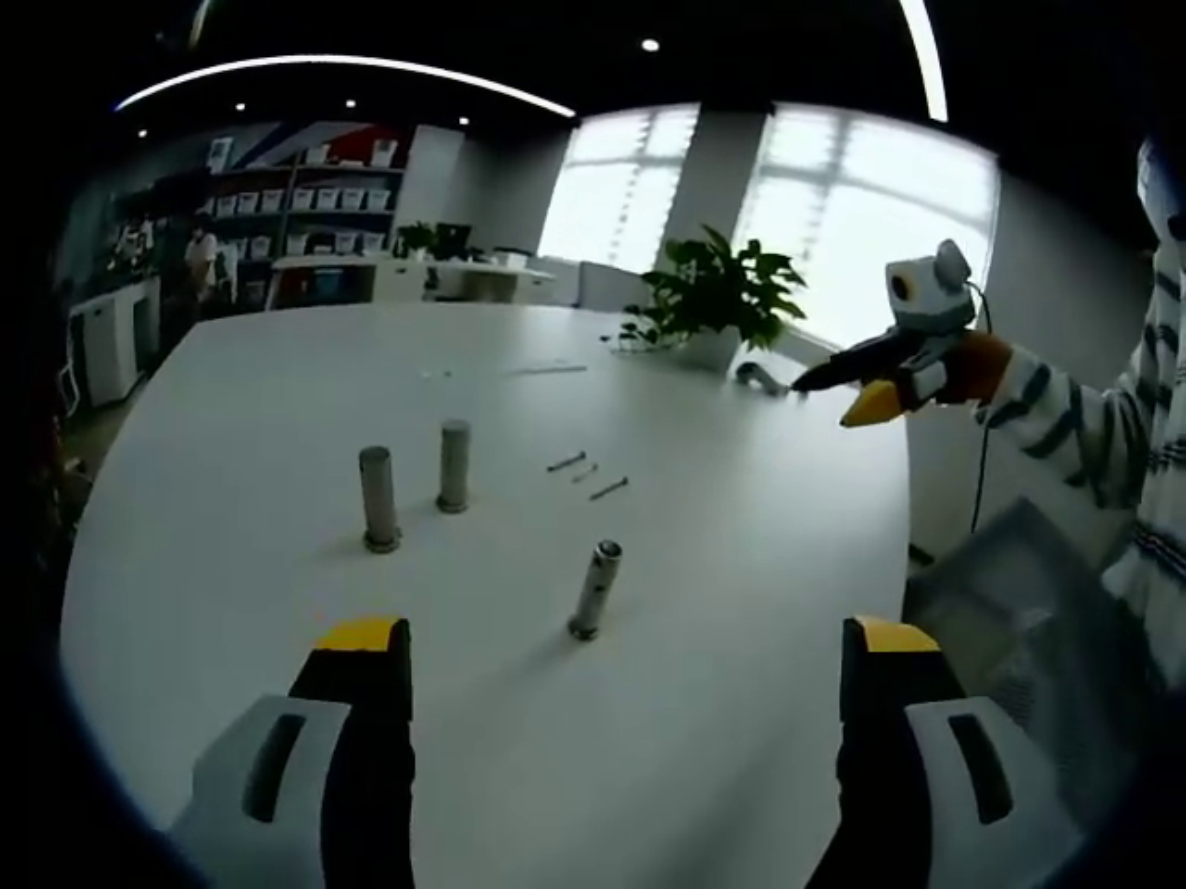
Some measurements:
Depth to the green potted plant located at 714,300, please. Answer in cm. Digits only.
88.5
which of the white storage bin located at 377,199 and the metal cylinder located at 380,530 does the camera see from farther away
white storage bin
